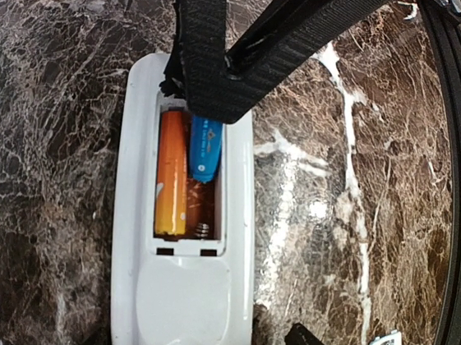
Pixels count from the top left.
> Would the gripper's fingertips be past the blue battery at [205, 131] after a 11 millimetres push forward?
No
> Is the orange battery at [171, 185] within the 33 millimetres mark from the gripper's fingertips when measured in a straight line?
No
